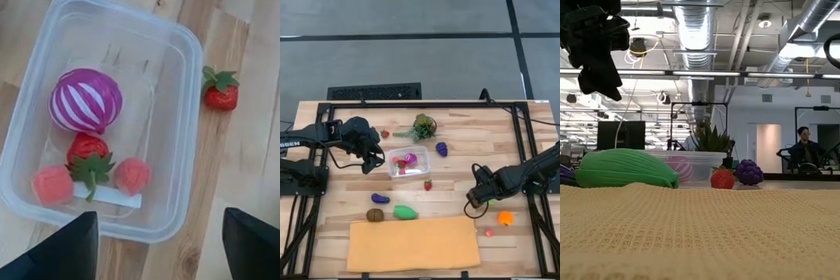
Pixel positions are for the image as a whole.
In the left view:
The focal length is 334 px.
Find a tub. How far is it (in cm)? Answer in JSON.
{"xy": [103, 117], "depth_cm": 23.4}
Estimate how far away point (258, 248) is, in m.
0.081
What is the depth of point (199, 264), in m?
0.267
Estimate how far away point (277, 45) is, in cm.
36.3
